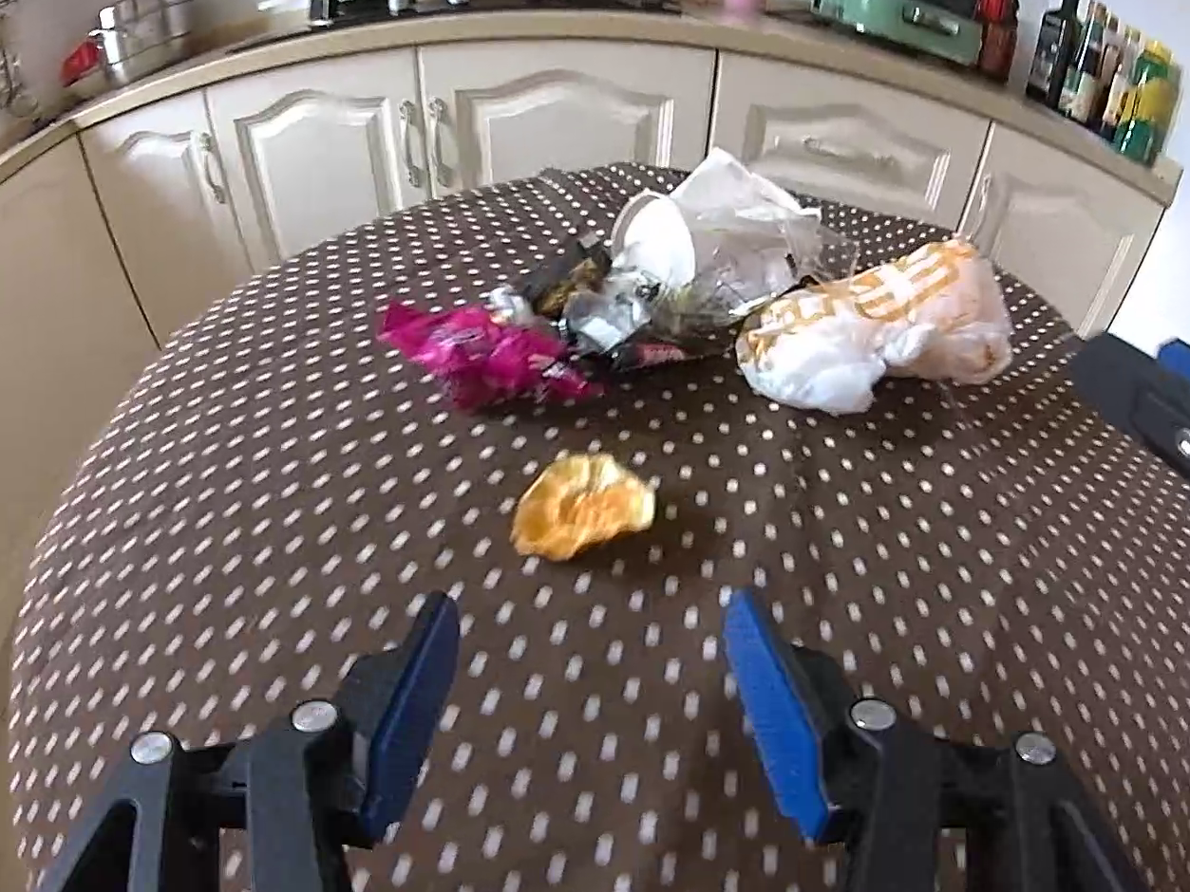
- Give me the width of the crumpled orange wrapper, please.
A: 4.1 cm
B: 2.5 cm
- A: 4.1 cm
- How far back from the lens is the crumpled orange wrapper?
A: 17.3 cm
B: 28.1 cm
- A: 17.3 cm
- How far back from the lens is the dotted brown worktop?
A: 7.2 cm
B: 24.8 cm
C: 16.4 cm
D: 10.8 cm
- C: 16.4 cm
